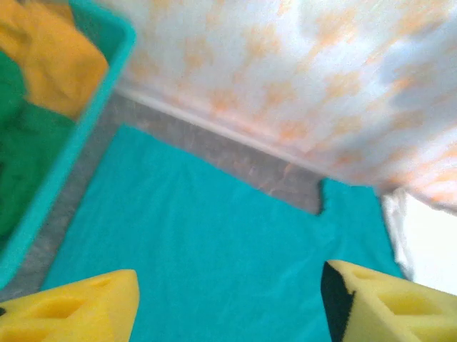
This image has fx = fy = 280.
The teal cloth located at (227, 259) sits 31.1 cm from the gripper's fingertips.
